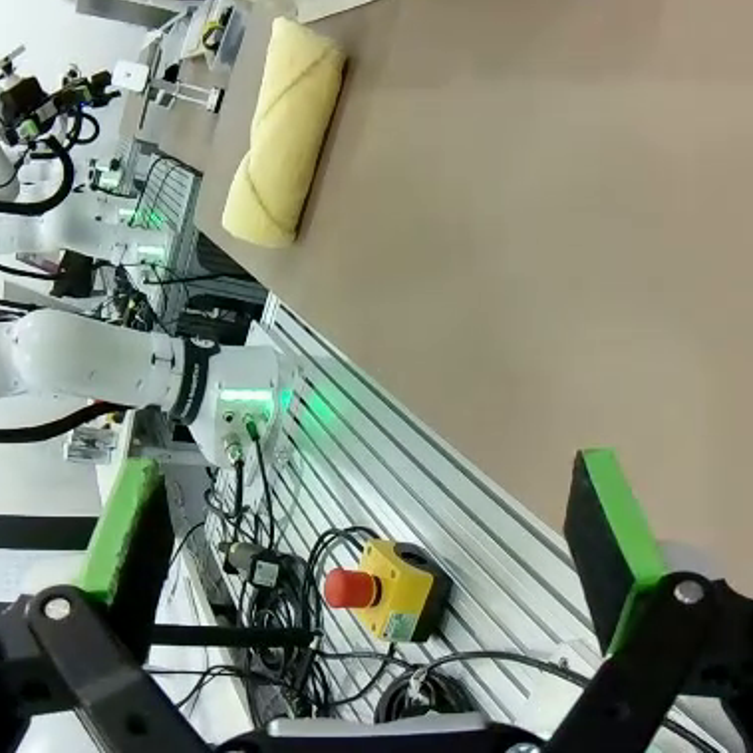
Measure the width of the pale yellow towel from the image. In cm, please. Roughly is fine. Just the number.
7
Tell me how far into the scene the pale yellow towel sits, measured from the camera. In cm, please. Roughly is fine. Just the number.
68
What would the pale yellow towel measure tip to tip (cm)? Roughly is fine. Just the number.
22
